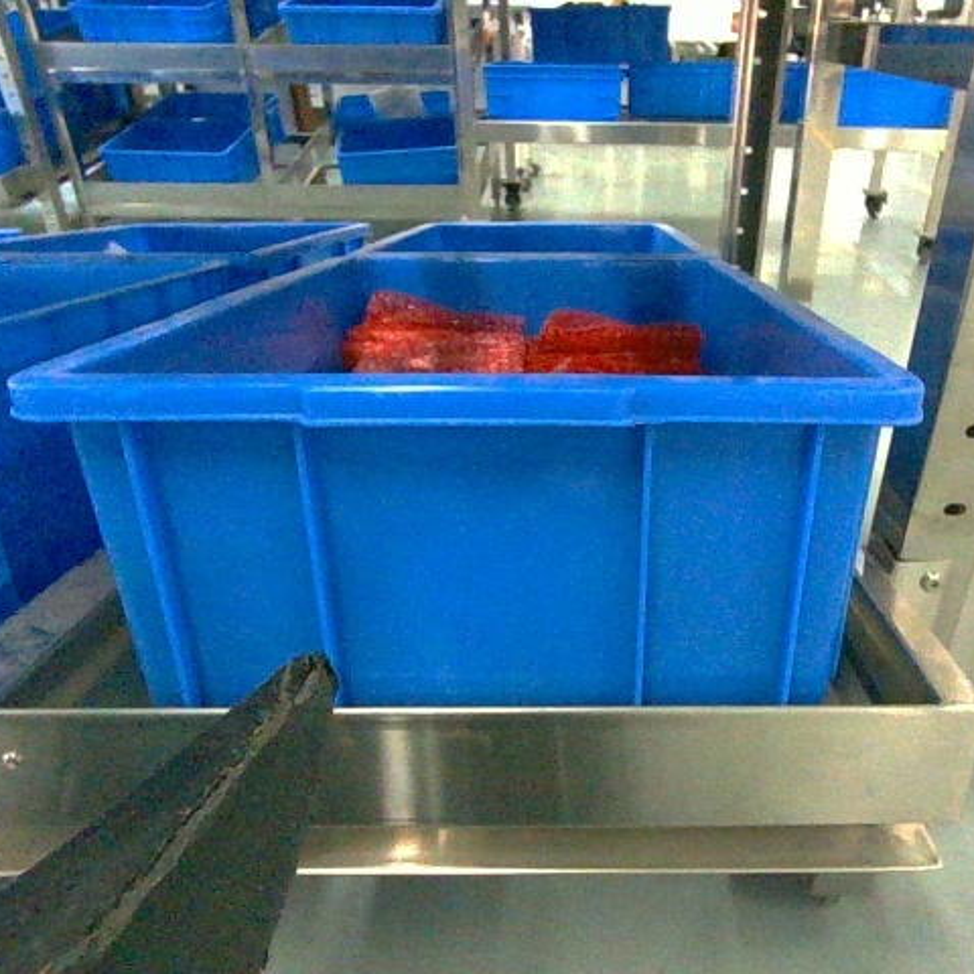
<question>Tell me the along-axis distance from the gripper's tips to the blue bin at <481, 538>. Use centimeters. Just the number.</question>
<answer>20.2</answer>
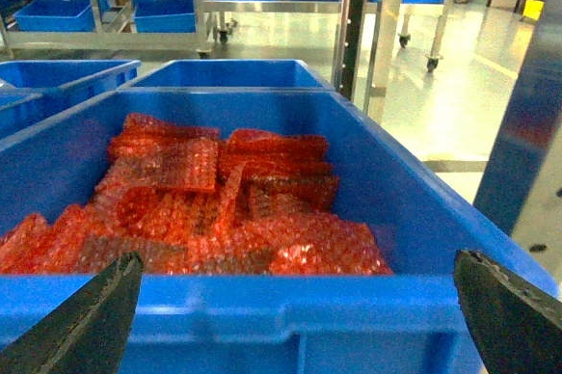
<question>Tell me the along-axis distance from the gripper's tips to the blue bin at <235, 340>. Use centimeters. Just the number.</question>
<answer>2.0</answer>
